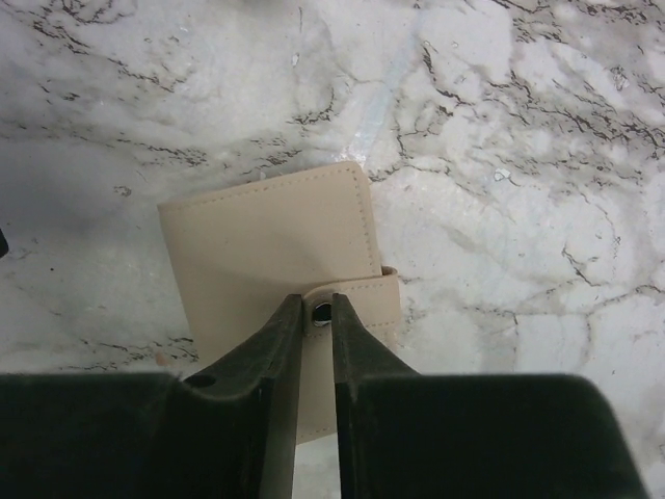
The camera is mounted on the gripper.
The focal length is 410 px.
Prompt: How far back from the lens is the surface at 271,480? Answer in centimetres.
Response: approx. 7.4 cm

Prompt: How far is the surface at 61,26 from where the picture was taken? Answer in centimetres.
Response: approx. 13.7 cm

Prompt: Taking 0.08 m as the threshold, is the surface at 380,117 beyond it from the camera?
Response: yes

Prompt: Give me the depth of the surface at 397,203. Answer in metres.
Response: approx. 0.171 m

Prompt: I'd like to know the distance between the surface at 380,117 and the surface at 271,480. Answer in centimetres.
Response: approx. 13.3 cm

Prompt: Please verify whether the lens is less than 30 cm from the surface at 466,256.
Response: yes

